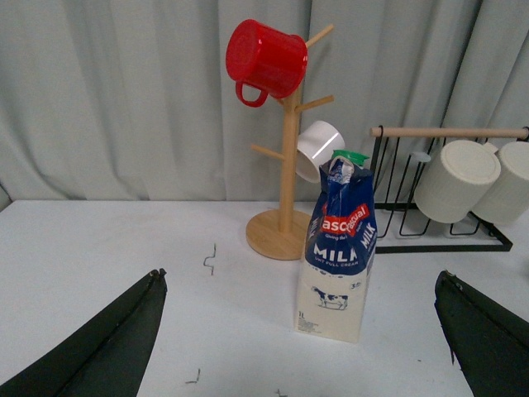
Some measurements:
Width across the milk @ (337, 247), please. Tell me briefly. The real width of the milk @ (337, 247) is roughly 7.0 centimetres.
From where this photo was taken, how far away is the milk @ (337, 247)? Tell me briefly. The distance from the camera to the milk @ (337, 247) is 29.9 centimetres.
